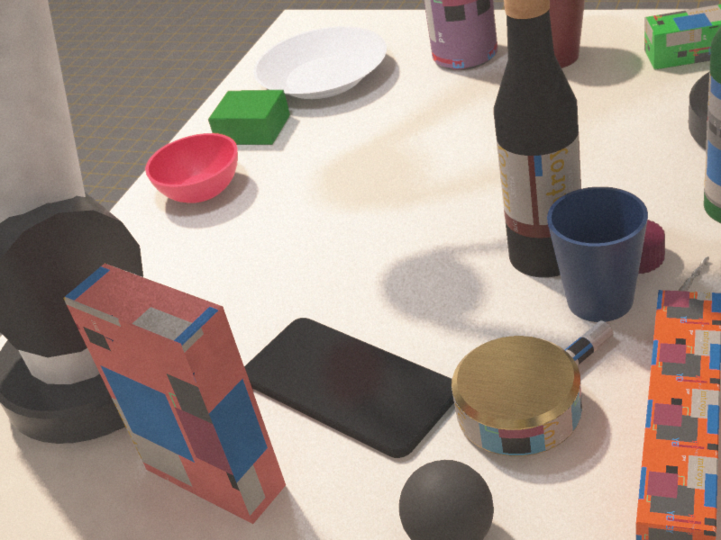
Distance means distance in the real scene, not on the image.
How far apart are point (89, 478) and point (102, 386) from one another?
0.066 m

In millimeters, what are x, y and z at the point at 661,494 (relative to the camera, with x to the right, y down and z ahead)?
(171, 127, 568)

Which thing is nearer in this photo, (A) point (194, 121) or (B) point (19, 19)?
(B) point (19, 19)

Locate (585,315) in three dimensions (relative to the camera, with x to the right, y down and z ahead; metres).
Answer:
(0.166, 0.034, 0.739)

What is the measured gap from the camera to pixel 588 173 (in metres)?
0.883

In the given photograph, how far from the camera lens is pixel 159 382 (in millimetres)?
599

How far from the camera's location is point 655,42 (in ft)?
3.207

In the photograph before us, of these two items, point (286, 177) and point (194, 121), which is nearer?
point (286, 177)

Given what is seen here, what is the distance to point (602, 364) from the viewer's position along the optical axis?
0.706 metres

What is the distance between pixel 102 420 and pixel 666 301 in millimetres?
407

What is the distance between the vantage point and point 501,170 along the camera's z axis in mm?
750

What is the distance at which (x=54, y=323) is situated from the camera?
67.6cm

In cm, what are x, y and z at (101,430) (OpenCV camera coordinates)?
(-18.9, 11.7, 73.0)

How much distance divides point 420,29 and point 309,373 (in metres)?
0.557

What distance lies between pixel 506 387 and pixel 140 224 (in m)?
0.436

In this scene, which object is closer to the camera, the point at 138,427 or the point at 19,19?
the point at 19,19

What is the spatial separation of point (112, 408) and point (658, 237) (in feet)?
1.403

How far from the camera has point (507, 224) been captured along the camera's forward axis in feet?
2.558

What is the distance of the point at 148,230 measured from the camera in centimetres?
93.6

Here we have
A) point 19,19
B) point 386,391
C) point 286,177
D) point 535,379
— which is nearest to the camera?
point 19,19

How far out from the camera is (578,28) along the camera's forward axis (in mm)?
1009

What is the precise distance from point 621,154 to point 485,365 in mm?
315

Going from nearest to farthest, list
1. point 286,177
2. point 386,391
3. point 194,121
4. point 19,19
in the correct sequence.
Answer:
point 19,19 < point 386,391 < point 286,177 < point 194,121
